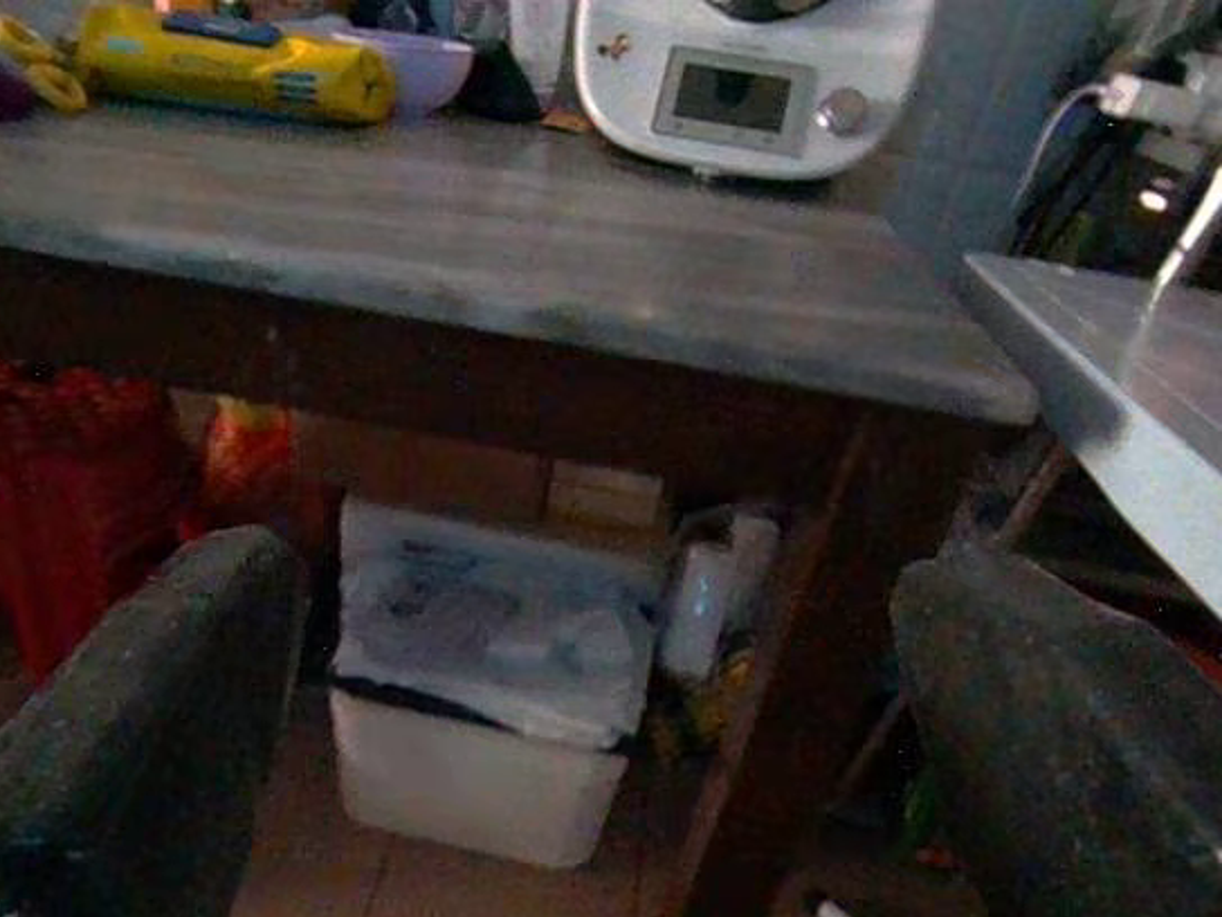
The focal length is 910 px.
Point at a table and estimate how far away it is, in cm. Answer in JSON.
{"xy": [461, 225], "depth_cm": 54.5}
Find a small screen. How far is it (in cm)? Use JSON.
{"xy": [755, 84], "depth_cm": 72.9}
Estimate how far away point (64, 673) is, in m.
0.07
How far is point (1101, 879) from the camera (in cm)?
6.7
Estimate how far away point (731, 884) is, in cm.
65.6
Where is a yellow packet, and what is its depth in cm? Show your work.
Location: (228, 64)
Edge pixels: (74, 42), (396, 88)
Size in the image = √((396 − 74)² + (88 − 42)²) = 325 px
Physical size ≈ 25.5 cm
Distance = focal length × physical size ÷ size in the image = 910 × 25.5 ÷ 325 = 71.4 cm
